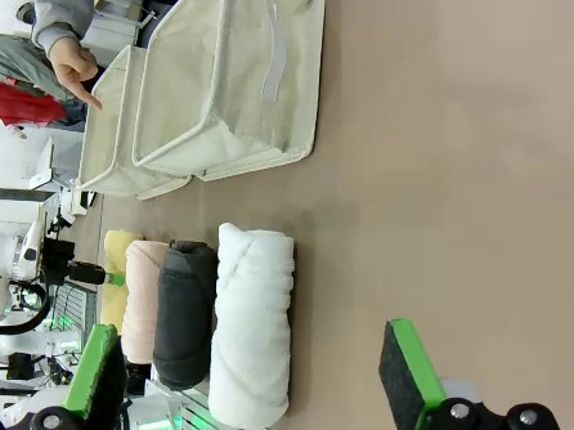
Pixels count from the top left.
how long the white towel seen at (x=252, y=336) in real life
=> 20.9 centimeters
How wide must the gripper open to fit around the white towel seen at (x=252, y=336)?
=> 7.4 centimeters
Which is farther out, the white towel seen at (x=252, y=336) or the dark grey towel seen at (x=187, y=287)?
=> The dark grey towel
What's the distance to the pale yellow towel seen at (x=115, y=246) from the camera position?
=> 93.7 centimeters
